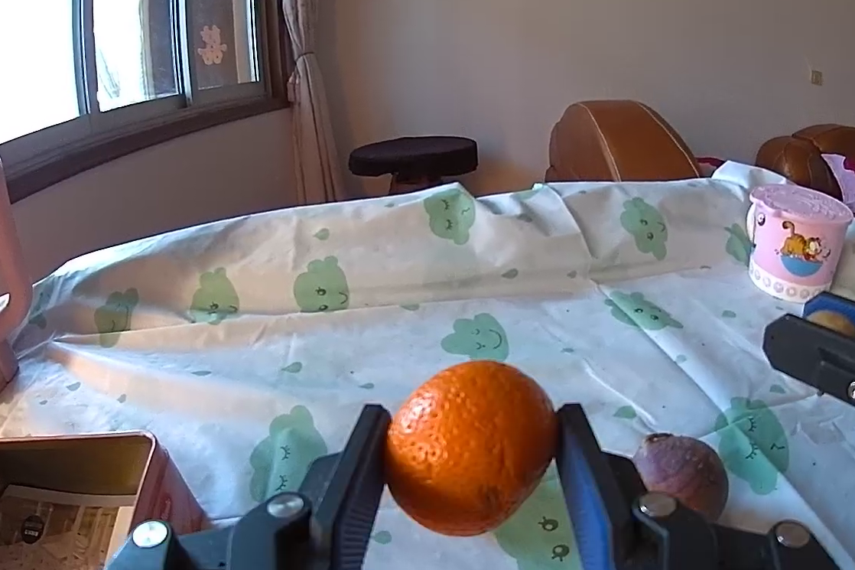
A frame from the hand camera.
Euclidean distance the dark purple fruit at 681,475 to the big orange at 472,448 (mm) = 96
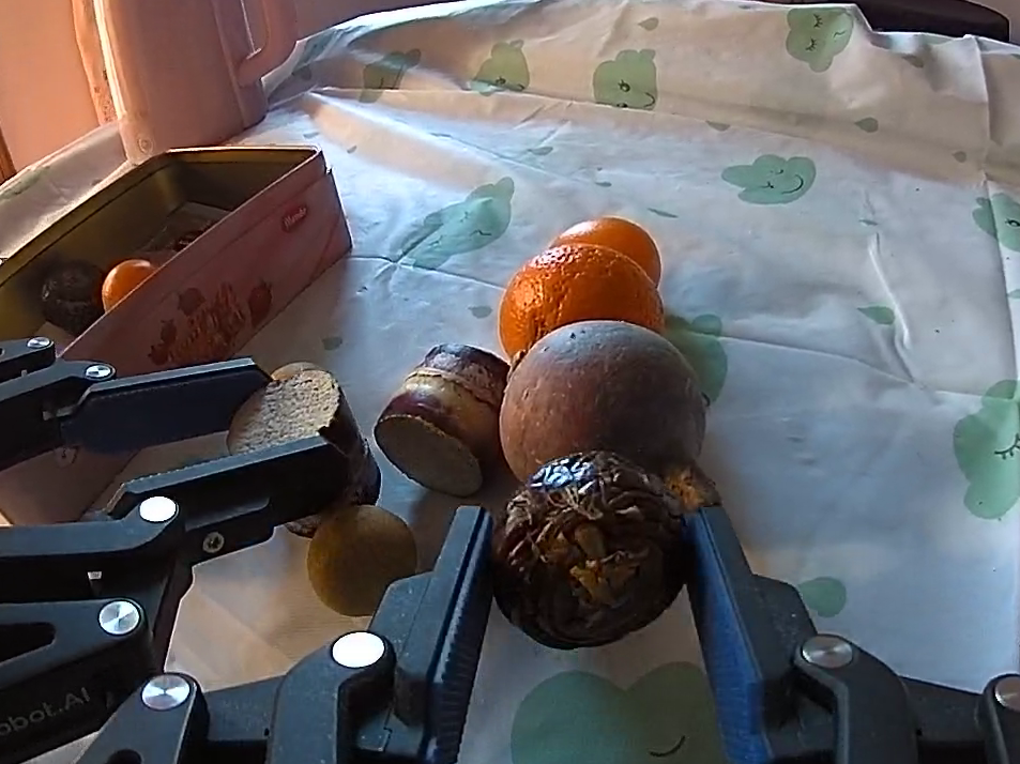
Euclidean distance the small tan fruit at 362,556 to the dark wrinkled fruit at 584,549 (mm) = 65
